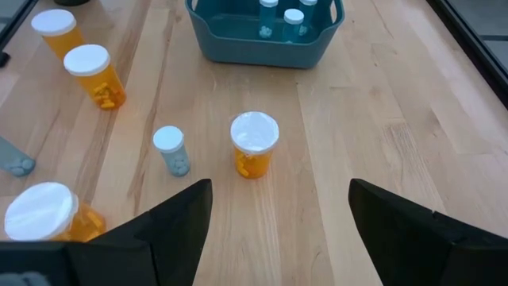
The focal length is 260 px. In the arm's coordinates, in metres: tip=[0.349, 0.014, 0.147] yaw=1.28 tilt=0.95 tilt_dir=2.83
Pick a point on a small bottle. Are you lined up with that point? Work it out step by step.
Small bottle: at (169, 148)
Going straight down, the gripper lands at: (259, 257)
Offset right in the picture ~ -0.084 m
Offset up in the picture ~ 0.077 m
Picture right, in the arm's axes = (cos(yaw), sin(yaw)) = (cos(1.28), sin(1.28)) = (0.287, 0.958)
Picture up, in the arm's axes = (-sin(yaw), cos(yaw)) = (-0.958, 0.287)
Move = offset right * picture right + offset up * picture up = -0.084 * (0.287, 0.958) + 0.077 * (-0.958, 0.287) = (-0.098, -0.058) m
New position = tip + move = (0.349, 0.014) + (-0.098, -0.058) = (0.251, -0.044) m
Distance to move = sqrt((-0.098)**2 + (-0.058)**2) = 0.114 m
Lined up (within 0.02 m)? 0.114 >= 0.02, so no
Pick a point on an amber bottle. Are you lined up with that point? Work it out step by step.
Amber bottle: at (254, 143)
Going straight down, the gripper lands at: (259, 257)
Offset right in the picture ~ -0.009 m
Offset up in the picture ~ 0.083 m
Picture right, in the arm's axes = (cos(yaw), sin(yaw)) = (cos(1.28), sin(1.28)) = (0.287, 0.958)
Picture up, in the arm's axes = (-sin(yaw), cos(yaw)) = (-0.958, 0.287)
Move = offset right * picture right + offset up * picture up = -0.009 * (0.287, 0.958) + 0.083 * (-0.958, 0.287) = (-0.082, 0.015) m
New position = tip + move = (0.349, 0.014) + (-0.082, 0.015) = (0.267, 0.029) m
Distance to move = sqrt((-0.082)**2 + 0.015**2) = 0.083 m
Lined up (within 0.02 m)? 0.083 >= 0.02, so no
